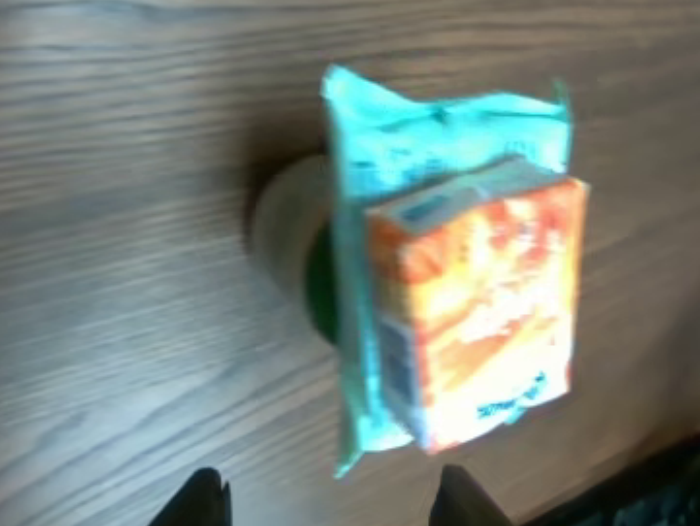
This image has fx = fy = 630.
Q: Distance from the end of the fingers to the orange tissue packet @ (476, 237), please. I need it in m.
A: 0.084 meters from the fingertips.
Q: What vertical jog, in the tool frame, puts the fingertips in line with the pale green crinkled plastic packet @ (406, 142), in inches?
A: Shift 1.2 inches up.
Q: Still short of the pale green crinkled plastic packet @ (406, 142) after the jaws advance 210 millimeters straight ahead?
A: No
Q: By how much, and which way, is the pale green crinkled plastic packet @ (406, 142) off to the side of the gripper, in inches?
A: About 0.9 inches right, I think.
